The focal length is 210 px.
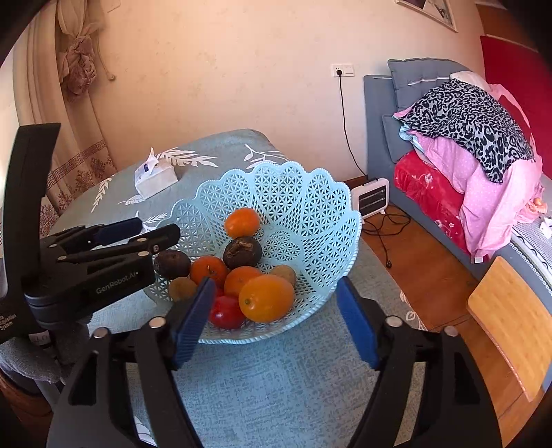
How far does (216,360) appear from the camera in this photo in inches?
5.80

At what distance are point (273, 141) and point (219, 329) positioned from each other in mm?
1250

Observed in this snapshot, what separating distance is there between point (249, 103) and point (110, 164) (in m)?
0.905

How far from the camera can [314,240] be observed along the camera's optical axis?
0.217 m

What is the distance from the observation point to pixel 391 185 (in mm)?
1282

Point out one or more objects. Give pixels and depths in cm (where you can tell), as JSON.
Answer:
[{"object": "large orange", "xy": [266, 297], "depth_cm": 13.6}, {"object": "wooden chair seat", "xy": [511, 317]}, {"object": "tissue box", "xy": [155, 177], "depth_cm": 39.8}, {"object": "light blue lattice basket", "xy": [311, 207], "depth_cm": 23.4}, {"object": "dark fruit", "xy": [242, 252], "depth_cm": 20.6}, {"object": "small heater", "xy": [371, 196], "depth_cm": 124.3}]

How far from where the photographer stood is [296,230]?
0.241 metres

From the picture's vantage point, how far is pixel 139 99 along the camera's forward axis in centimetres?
85.2

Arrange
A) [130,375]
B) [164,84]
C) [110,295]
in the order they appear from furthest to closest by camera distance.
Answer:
[164,84], [130,375], [110,295]

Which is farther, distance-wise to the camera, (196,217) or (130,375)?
(196,217)

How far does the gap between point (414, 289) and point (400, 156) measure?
832 mm

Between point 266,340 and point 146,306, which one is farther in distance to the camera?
point 146,306

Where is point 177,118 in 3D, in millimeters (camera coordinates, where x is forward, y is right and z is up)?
(998, -540, 606)

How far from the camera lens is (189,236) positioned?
24.5 centimetres

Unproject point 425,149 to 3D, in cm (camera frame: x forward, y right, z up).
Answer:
(92.5, 87.1, 43.7)

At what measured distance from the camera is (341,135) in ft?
4.363

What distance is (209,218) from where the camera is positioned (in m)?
0.265

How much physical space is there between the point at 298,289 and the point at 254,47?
1.268m
